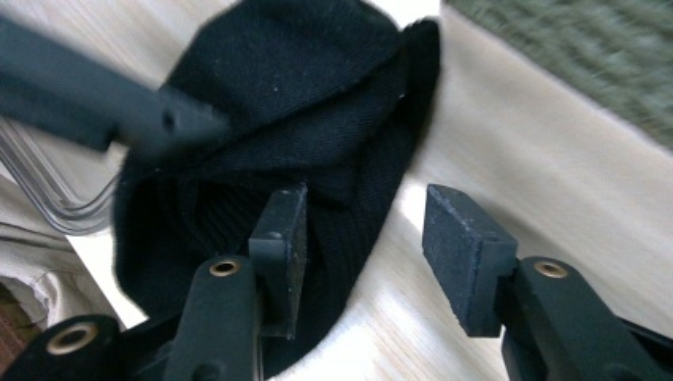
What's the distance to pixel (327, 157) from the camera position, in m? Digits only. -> 0.082
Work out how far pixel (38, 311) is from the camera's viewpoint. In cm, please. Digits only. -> 21.1
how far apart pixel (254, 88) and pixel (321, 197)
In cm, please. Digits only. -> 3.5
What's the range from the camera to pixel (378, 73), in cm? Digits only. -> 9.3
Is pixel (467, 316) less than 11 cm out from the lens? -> Yes.
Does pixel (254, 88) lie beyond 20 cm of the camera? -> No.
